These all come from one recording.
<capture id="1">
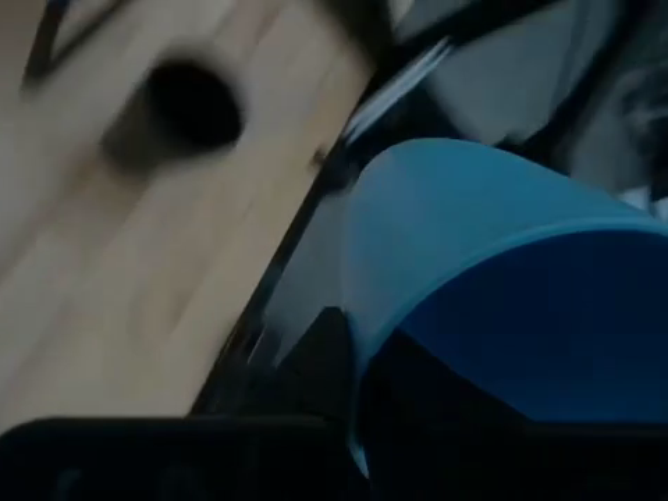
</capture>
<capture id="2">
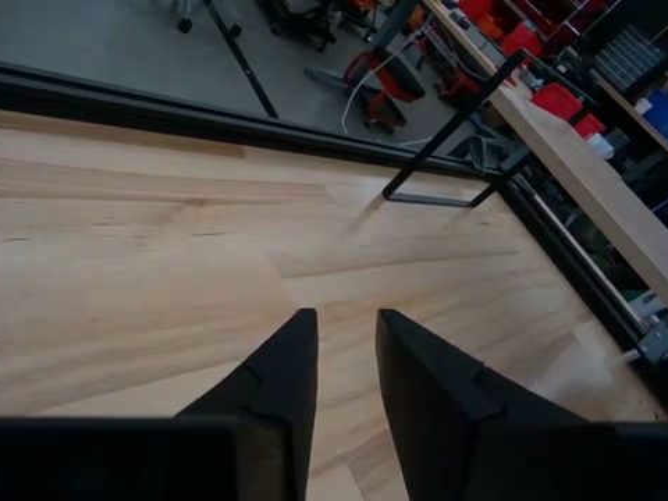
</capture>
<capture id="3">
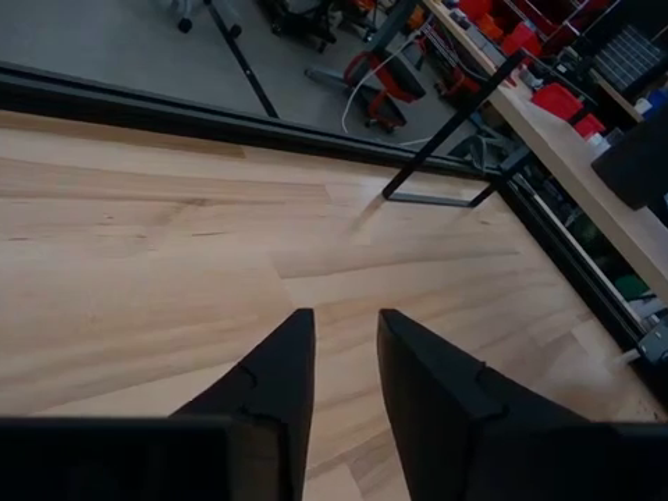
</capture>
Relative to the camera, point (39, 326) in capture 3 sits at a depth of nineteen centimetres.
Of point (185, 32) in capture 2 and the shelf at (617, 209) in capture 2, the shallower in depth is the shelf at (617, 209) in capture 2.
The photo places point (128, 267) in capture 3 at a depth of twenty-four centimetres.
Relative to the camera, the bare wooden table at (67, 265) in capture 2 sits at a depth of twenty-two centimetres.
